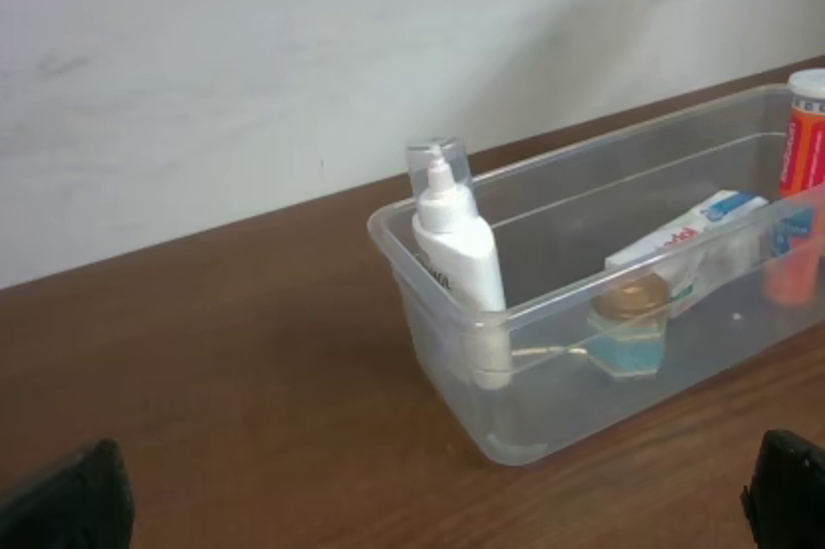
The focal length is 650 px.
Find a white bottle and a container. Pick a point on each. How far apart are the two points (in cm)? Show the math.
White bottle: pixel (451, 228), depth ≈ 31.9 cm
Container: pixel (570, 203), depth ≈ 41.1 cm
Offset across the image ≈ 7.9 cm
Depth offset = 41.1 − 31.9 = 9.2 cm
Total distance = √(offset across the image² + depth offset²) = √(7.9² + 9.2²) = 12.1 cm
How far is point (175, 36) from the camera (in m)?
0.540
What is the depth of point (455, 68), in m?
0.647
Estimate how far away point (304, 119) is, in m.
0.610
